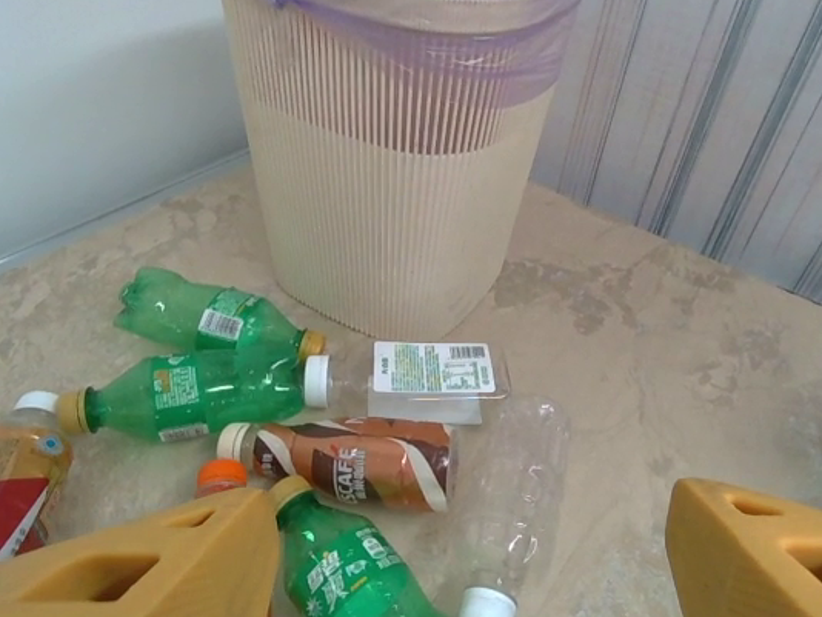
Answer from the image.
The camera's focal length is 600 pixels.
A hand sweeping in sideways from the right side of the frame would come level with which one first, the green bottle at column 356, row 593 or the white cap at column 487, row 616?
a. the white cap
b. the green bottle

a

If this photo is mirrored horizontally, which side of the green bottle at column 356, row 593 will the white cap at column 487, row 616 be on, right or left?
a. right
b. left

b

